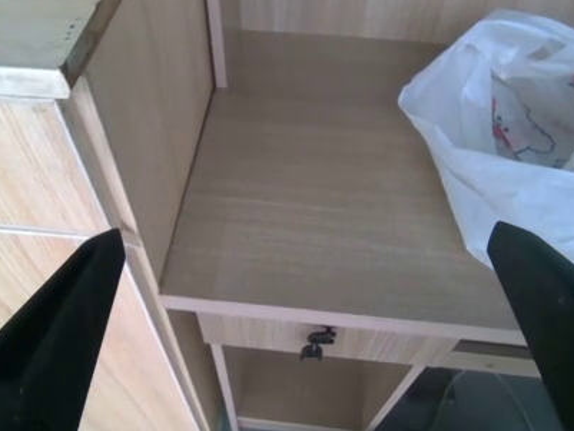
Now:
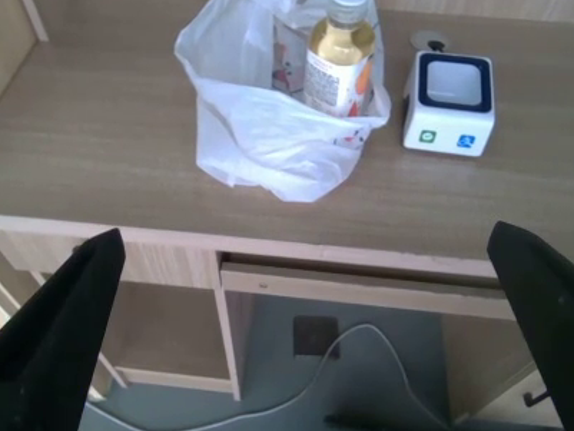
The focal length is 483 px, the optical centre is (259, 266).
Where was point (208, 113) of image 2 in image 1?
[463, 187]
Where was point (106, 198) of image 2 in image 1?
[353, 282]
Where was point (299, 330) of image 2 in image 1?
hidden
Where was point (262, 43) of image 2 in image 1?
[481, 98]
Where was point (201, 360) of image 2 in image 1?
[331, 411]
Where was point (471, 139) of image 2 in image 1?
out of view
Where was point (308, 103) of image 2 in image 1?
out of view
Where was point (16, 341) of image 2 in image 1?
on the gripper
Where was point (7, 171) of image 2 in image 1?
[231, 246]
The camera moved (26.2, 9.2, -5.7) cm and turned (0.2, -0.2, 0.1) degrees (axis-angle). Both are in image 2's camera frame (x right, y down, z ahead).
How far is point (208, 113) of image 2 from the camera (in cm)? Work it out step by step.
In image 1: (463, 187)
Lens distortion: small
Without the rotation = (463, 187) rotated by (-0.2, 0.2, -0.1) degrees = (465, 188)
Shift in x = 465 − 208 = 257 px
Pixels from centre = 465 − 259 = 206 px
Depth = (focal length × move right − pixels from centre × move ahead) ÷ shift = (483 × 26.2 − 206 × (-5.7)) ÷ 257 = (12654.6 − (-1174.2)) ÷ 257 = 13828.8 ÷ 257 = 53.8 cm
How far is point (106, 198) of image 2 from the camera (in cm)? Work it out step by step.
In image 1: (353, 282)
Lens distortion: small
Without the rotation = (353, 282) rotated by (-0.2, 0.2, -0.1) degrees = (355, 284)
Shift in x = 355 − 106 = 249 px
Pixels from centre = 355 − 259 = 96 px
Depth = (focal length × move right − pixels from centre × move ahead) ÷ shift = (483 × 26.2 − 96 × (-5.7)) ÷ 249 = (12654.6 − (-547.2)) ÷ 249 = 13201.8 ÷ 249 = 53.0 cm
